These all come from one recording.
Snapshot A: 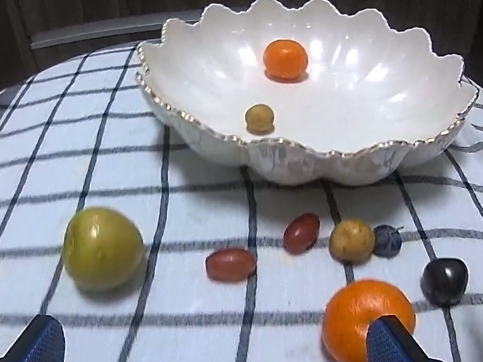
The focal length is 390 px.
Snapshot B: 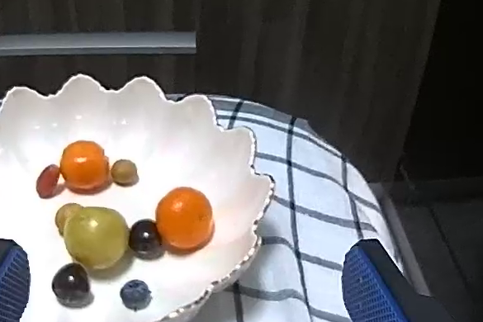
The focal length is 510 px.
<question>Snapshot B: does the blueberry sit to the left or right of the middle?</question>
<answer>left</answer>
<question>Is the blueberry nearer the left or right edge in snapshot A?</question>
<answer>right</answer>
